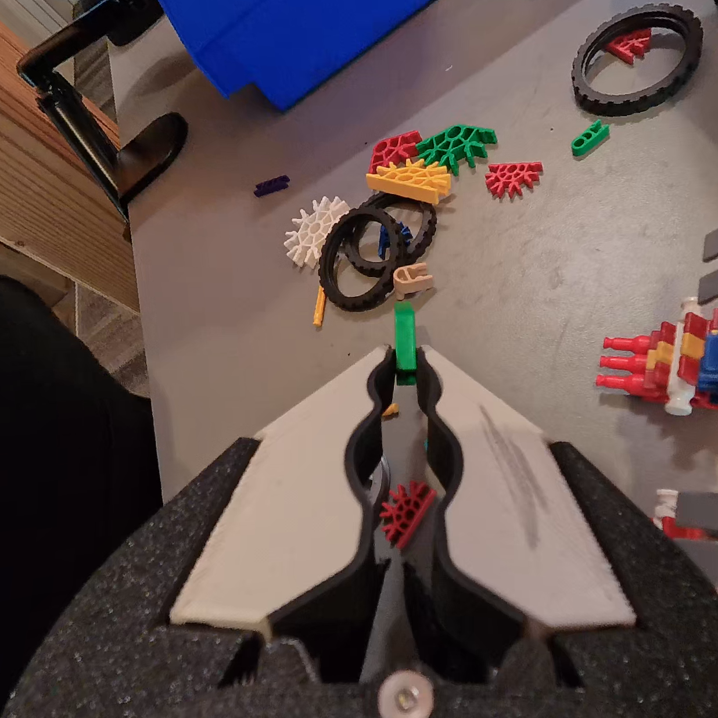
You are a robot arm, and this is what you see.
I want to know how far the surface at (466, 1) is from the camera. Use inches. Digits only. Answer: 10.2
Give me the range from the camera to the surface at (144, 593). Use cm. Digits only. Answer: 6.7
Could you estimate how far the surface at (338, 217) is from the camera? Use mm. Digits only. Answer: 237
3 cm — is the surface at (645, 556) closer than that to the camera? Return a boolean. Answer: False
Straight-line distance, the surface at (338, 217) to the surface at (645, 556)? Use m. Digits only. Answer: 0.205
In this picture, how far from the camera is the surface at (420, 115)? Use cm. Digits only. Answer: 24.2
